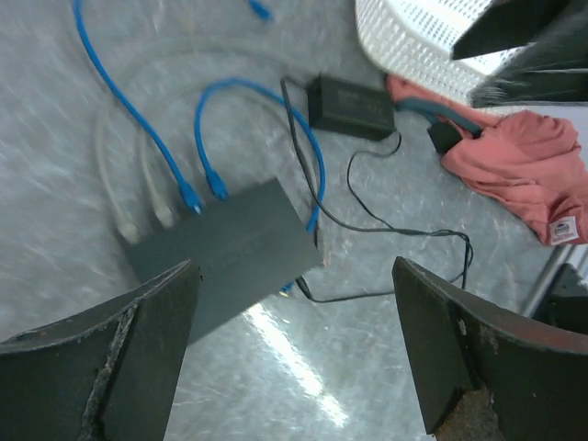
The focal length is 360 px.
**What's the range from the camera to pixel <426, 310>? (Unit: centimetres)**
That's 11 cm.

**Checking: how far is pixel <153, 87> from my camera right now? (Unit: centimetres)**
I'd say 37 cm.

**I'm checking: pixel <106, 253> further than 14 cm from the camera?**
yes

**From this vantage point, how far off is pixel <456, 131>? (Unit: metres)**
I'd estimate 0.53 m.

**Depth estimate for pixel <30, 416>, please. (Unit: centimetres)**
6 cm from the camera.

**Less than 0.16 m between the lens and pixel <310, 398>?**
no

